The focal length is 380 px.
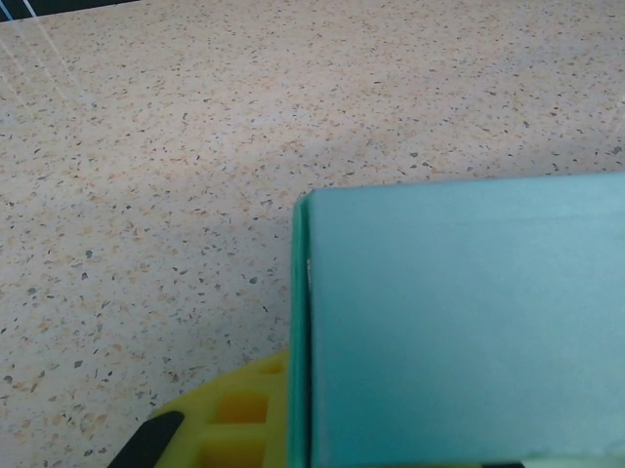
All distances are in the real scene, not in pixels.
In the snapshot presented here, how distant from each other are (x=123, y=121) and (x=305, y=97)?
0.113m

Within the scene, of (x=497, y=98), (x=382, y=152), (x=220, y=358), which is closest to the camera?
(x=220, y=358)

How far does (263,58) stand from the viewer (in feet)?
0.875

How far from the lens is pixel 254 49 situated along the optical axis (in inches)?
10.83

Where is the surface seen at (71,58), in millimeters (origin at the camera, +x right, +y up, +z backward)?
(-177, 129, -277)

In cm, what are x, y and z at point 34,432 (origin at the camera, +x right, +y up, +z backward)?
(-9.8, -7.0, -13.2)

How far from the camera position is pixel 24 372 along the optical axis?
0.144m

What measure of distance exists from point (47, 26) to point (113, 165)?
0.195m

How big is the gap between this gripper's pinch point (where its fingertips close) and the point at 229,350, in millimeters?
64

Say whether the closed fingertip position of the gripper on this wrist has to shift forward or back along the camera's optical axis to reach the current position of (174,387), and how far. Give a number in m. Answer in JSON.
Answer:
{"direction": "forward", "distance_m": 0.047}

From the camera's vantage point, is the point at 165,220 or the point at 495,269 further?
the point at 165,220

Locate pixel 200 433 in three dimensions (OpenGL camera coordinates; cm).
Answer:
(-1.7, -3.0, -5.7)

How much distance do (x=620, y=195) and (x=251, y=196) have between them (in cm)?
15.4

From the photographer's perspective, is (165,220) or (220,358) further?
(165,220)

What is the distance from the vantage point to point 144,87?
0.827ft

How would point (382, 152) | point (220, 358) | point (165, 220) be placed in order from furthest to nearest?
point (382, 152) → point (165, 220) → point (220, 358)

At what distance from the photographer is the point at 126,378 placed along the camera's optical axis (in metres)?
0.142

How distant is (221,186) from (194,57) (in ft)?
0.435

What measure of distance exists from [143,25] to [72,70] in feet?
0.233

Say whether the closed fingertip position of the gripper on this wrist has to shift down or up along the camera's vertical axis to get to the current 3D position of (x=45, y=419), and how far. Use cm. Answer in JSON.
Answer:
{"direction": "down", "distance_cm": 3.2}

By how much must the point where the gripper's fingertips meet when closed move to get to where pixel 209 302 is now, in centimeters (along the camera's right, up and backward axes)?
(-4.4, 0.5, -6.6)

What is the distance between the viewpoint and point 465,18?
291mm

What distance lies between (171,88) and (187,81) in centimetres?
1.2

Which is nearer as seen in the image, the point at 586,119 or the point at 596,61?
the point at 586,119

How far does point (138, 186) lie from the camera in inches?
7.84

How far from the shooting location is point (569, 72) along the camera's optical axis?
24.5cm

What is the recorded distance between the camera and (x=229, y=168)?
204mm
